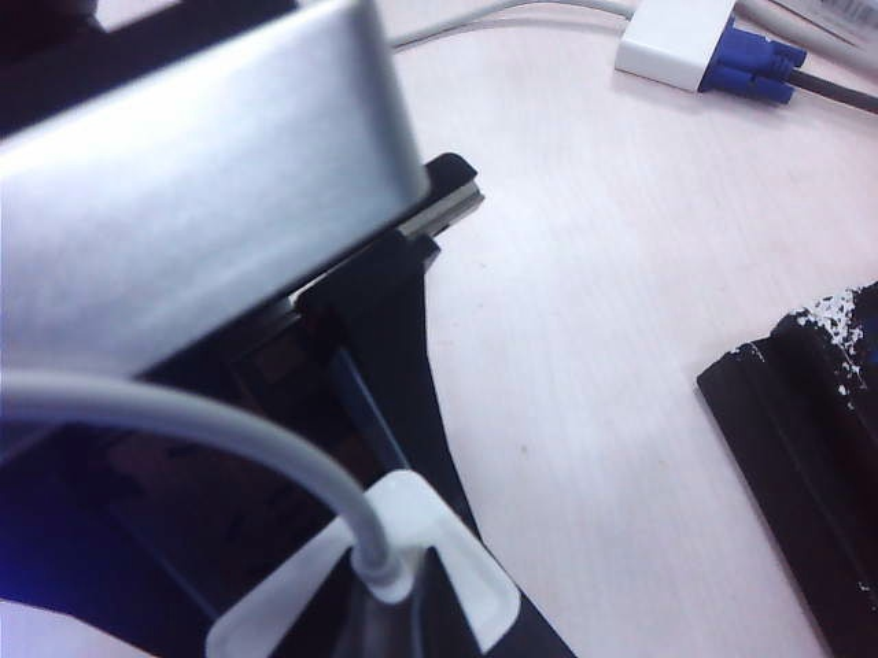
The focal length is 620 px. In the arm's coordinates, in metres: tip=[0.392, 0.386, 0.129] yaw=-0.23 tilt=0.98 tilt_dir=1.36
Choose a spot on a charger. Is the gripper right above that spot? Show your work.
Charger: at (475, 581)
Going straight down, the gripper lands at: (388, 569)
Error right in the image ≈ 0.014 m
Error up in the image ≈ -0.002 m
Image right, in the arm's axes = (cos(yaw), sin(yaw)) = (cos(-0.23), sin(-0.23)) = (0.974, -0.228)
Image up, in the arm's axes = (-sin(yaw), cos(yaw)) = (0.228, 0.974)
Move = error right * image right + error up * image up = 0.014 * (0.974, -0.228) + (-0.002) * (0.228, 0.974) = (0.013, -0.005) m
Target = tip + move = (0.392, 0.386) + (0.013, -0.005) = (0.405, 0.381) m
Distance to move = sqrt(0.013^2 + (-0.005)^2) = 0.014 m
Lined up (within 0.02 m)? 0.014 < 0.02, so yes
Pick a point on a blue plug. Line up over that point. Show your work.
Blue plug: at (748, 65)
Going straight down, the gripper lands at: (388, 569)
Error right in the image ≈ 0.117 m
Error up in the image ≈ 0.188 m
Image right, in the arm's axes = (cos(yaw), sin(yaw)) = (cos(-0.23), sin(-0.23)) = (0.974, -0.228)
Image up, in the arm's axes = (-sin(yaw), cos(yaw)) = (0.228, 0.974)
Move = error right * image right + error up * image up = 0.117 * (0.974, -0.228) + 0.188 * (0.228, 0.974) = (0.157, 0.156) m
Target = tip + move = (0.392, 0.386) + (0.157, 0.156) = (0.549, 0.542) m
Distance to move = sqrt(0.157^2 + 0.156^2) = 0.221 m
Lined up before the move (within 0.02 m)? 0.221 >= 0.02, so no
